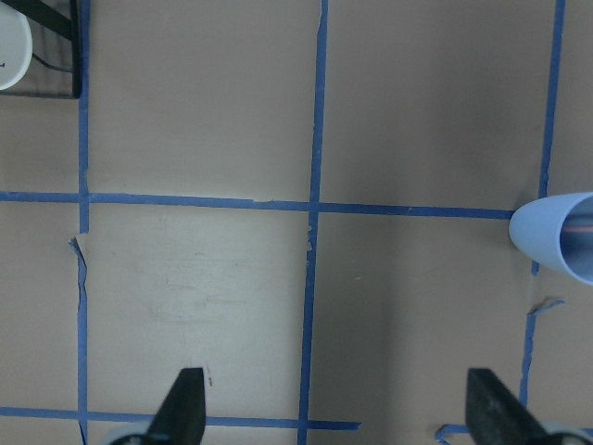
Operator: Give me the depth of the surface at (493, 81).
A: 315 mm
B: 442 mm
Robot: B: 442 mm
Operator: what depth is the surface at (77, 345) at
A: 461 mm
B: 229 mm
C: 114 mm
D: 56 mm
Robot: A: 461 mm
Operator: Less than 800 mm from the camera: is that where the surface at (68, 99) is?
A: Yes
B: No
Robot: A: Yes
Operator: How far off is the surface at (443, 234) from whoever took this picture?
A: 283 mm
B: 455 mm
Robot: B: 455 mm
Operator: From the camera, how far is the surface at (256, 272)?
A: 456 mm
B: 756 mm
Robot: A: 456 mm
Operator: Tell me the distance from the camera to the surface at (104, 341).
A: 461 mm
B: 220 mm
C: 967 mm
Robot: A: 461 mm
Operator: The surface at (366, 95) — depth?
A: 442 mm
B: 725 mm
C: 1954 mm
D: 1190 mm
Robot: A: 442 mm
